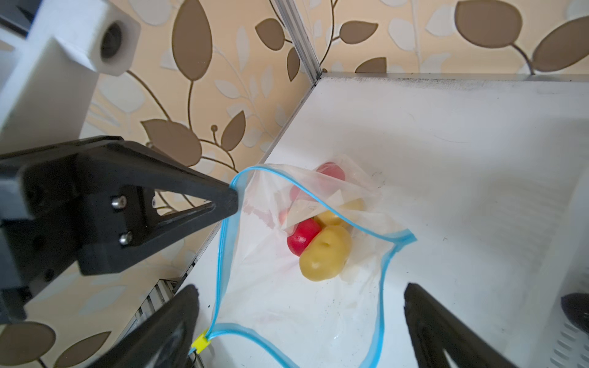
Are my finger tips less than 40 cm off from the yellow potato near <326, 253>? yep
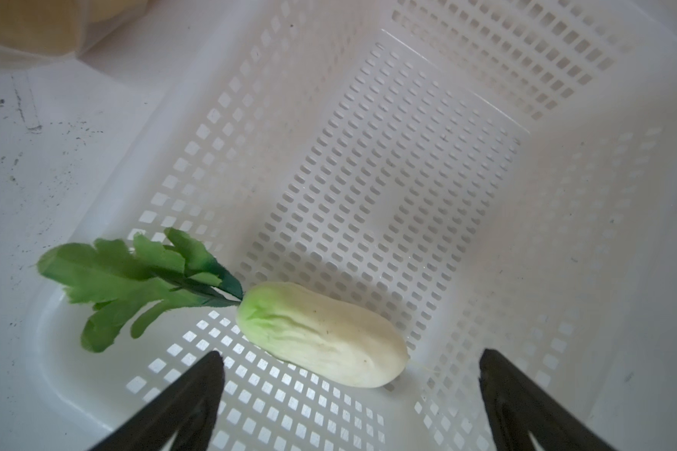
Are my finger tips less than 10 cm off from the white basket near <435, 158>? nope
